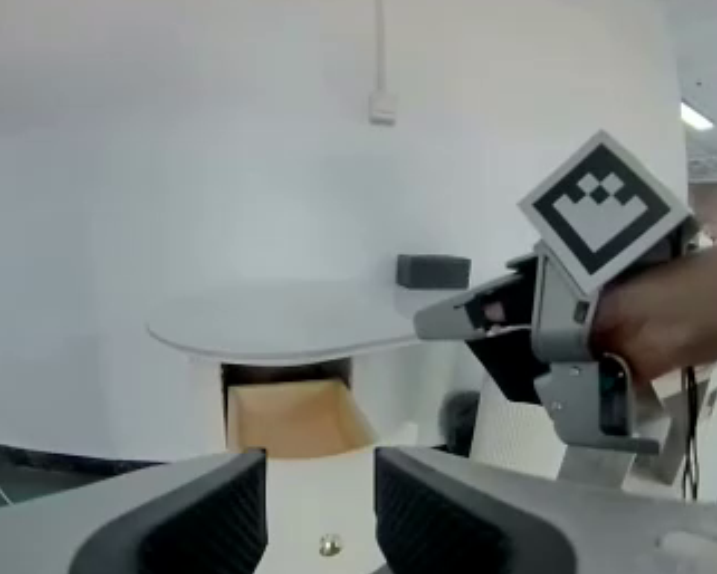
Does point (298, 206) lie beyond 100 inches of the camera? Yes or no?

No

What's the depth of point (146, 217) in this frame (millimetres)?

Around 1374 millimetres

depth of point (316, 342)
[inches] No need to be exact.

Around 34 inches

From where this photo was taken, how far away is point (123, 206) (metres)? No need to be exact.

Around 1.33 metres

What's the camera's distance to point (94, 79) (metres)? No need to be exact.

Around 1.19 metres

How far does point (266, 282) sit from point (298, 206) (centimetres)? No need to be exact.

Around 40 centimetres

